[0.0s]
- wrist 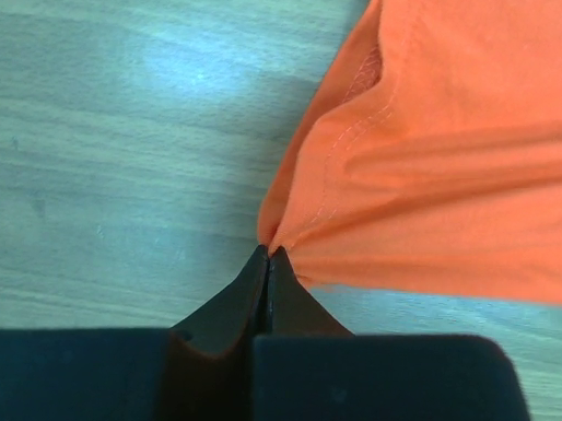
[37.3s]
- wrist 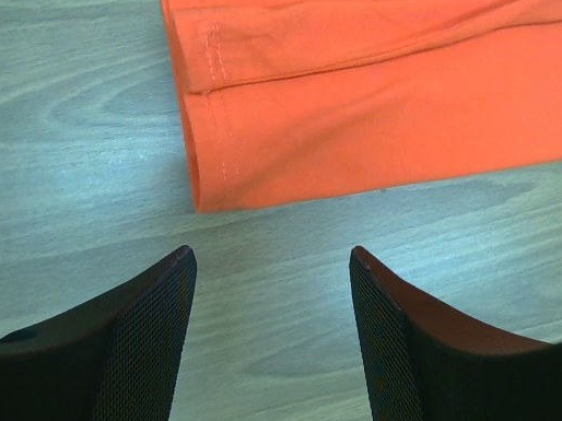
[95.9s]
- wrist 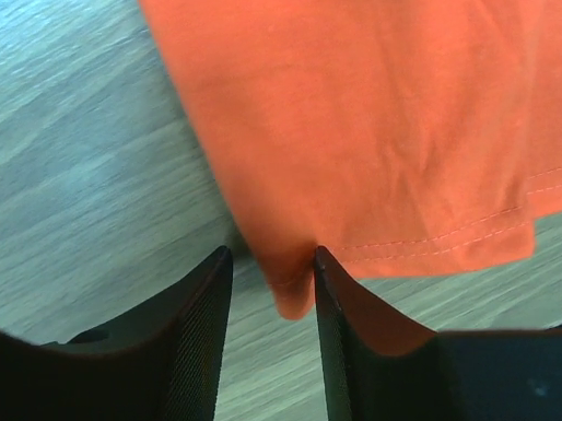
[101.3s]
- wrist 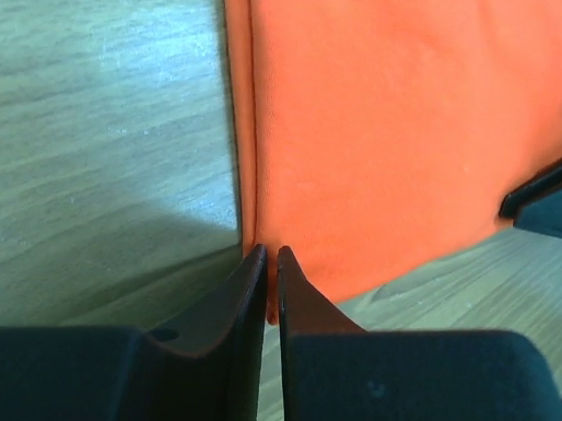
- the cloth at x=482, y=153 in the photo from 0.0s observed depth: 0.183 m.
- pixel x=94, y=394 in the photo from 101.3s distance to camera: 0.031 m.
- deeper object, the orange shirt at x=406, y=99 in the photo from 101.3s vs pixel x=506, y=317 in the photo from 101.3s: Pixel x=506, y=317 in the photo from 101.3s.
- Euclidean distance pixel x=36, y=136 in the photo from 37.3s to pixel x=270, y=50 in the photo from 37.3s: 0.116 m.
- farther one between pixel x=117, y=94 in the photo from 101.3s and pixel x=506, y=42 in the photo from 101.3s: Pixel x=506, y=42 in the photo from 101.3s.
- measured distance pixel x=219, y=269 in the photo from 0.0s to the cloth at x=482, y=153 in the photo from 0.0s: 0.124 m.
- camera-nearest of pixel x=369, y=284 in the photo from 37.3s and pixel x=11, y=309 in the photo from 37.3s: Pixel x=369, y=284 in the photo from 37.3s.
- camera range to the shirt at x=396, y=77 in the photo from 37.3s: 0.218 m.
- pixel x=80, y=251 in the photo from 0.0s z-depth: 0.180 m.
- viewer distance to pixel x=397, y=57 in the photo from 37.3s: 0.219 m.
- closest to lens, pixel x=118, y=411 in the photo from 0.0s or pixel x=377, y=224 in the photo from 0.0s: Pixel x=118, y=411 in the photo from 0.0s.
